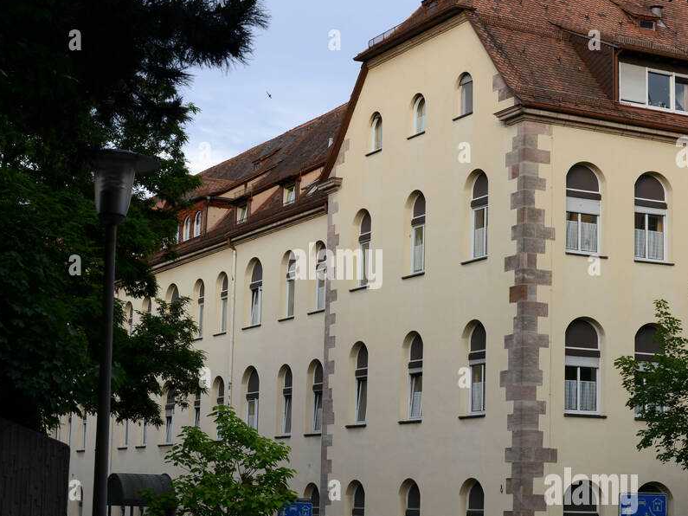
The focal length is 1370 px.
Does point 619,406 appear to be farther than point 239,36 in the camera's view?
Yes

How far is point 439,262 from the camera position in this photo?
1421 inches

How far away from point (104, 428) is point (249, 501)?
545 inches

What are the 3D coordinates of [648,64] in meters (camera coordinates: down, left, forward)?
(-5.01, -7.90, 35.81)

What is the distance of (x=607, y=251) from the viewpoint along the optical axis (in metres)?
33.8

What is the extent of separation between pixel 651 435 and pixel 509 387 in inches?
185

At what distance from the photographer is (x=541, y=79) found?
34.6 m

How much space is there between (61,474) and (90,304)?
284 inches

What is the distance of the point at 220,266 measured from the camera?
52244mm

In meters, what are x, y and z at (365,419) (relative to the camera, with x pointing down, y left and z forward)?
(4.57, -0.61, 38.71)

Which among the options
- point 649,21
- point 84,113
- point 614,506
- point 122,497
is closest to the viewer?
point 84,113

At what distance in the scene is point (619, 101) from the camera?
34952mm

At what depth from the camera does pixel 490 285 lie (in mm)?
33832

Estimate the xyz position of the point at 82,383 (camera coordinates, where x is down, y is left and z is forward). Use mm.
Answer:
(1392, 2892, 15115)

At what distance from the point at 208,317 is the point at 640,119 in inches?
898

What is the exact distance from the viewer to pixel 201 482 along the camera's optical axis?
26.0 metres

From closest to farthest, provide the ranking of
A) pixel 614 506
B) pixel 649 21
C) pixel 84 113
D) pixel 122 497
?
pixel 84 113, pixel 614 506, pixel 649 21, pixel 122 497

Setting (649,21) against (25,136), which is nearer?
(25,136)

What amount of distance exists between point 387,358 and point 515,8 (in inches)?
397

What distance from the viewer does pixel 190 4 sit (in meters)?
12.8

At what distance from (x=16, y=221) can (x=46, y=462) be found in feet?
8.92

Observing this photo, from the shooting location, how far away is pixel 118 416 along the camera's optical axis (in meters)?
31.0

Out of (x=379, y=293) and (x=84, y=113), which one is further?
(x=379, y=293)
